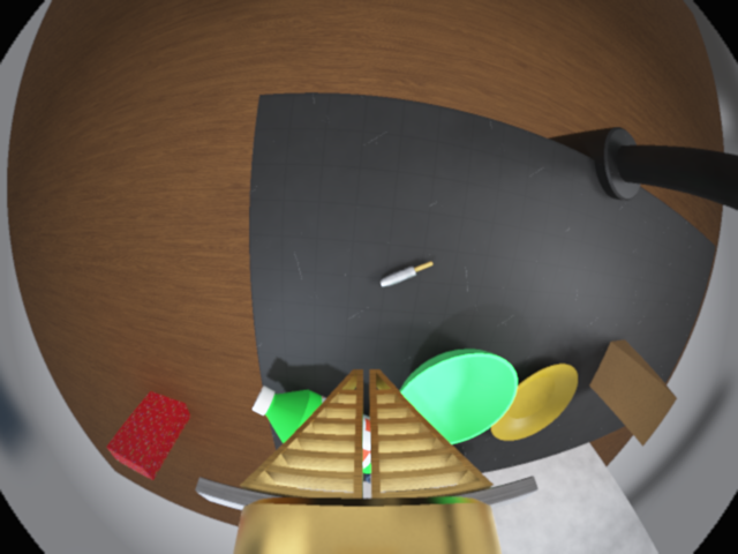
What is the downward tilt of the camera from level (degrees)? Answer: 71
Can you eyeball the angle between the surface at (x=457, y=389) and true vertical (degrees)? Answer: 89
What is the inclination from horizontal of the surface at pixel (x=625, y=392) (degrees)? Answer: 90
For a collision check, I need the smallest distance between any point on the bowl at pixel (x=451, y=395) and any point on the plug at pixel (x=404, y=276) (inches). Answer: 3.1
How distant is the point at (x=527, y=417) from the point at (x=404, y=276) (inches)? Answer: 12.3
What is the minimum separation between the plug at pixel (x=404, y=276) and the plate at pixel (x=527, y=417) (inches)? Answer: 7.6
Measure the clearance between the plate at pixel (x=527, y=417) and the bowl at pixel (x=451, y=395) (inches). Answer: 0.7
